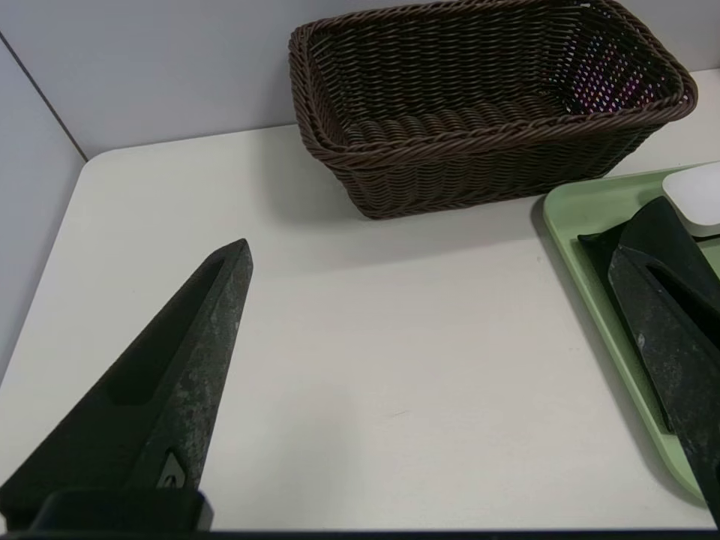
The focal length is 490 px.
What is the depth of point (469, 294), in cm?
37.0
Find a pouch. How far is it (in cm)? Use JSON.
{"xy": [670, 232], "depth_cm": 34.6}
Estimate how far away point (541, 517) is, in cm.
27.1
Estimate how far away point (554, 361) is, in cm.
33.1
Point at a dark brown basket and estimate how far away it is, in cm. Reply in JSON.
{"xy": [482, 112], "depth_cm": 49.5}
